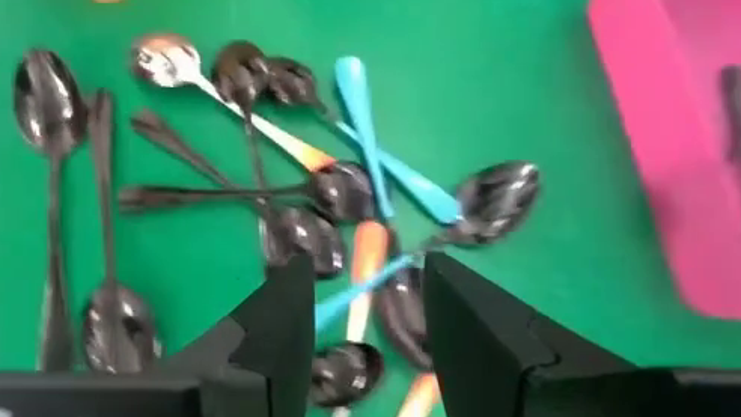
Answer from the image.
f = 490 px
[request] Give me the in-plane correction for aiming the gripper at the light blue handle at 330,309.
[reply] Left: 0.3 centimetres, then down: 11.2 centimetres
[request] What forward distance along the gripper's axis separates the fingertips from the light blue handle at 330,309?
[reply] Around 15.2 centimetres
